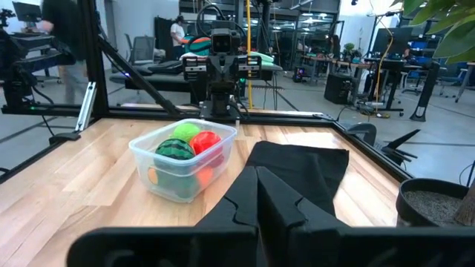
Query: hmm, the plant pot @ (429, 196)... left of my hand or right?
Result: Right.
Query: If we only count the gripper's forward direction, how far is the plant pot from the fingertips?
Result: 15.0 centimetres.
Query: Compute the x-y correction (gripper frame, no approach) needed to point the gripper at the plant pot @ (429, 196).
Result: Right: 22.3 centimetres; down: 11.6 centimetres.
